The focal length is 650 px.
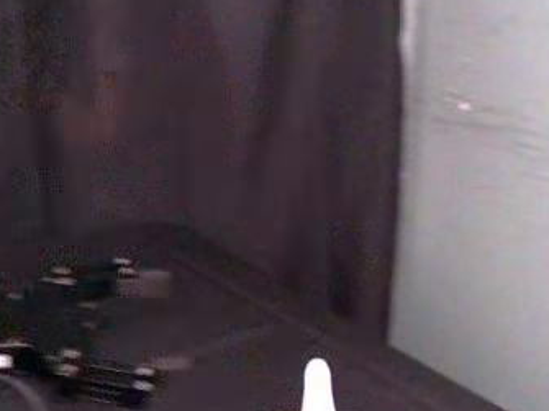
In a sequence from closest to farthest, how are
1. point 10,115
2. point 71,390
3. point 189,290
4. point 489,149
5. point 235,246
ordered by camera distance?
point 71,390
point 189,290
point 10,115
point 489,149
point 235,246

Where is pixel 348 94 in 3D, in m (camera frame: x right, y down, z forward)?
(0.103, -0.156, 0.903)

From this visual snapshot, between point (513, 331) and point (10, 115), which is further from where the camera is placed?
point (513, 331)

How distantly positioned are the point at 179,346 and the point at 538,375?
502 millimetres

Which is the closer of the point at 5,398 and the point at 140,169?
the point at 5,398

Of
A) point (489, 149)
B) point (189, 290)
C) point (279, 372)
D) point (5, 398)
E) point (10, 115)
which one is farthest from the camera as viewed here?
point (489, 149)

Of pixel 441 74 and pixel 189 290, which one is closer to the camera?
pixel 189 290

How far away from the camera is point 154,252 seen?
0.825 metres

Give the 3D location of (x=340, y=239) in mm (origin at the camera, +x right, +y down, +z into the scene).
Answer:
(97, 51, 963)

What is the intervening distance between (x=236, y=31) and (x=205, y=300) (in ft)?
1.218

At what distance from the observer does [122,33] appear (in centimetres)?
80.5

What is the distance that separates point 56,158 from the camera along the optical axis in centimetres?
82.6

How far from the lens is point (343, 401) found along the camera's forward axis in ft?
1.709

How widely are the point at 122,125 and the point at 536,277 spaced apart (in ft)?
1.864

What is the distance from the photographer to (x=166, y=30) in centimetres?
82.6

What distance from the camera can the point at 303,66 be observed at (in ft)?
2.926

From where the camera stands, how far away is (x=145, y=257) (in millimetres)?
805

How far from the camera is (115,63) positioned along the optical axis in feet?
2.674

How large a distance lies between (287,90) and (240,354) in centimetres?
43.4

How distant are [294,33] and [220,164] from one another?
209 mm

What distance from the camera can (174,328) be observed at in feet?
2.076

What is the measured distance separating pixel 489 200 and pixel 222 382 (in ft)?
1.566

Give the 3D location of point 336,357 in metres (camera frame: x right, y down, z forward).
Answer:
(0.056, 0.137, 0.585)
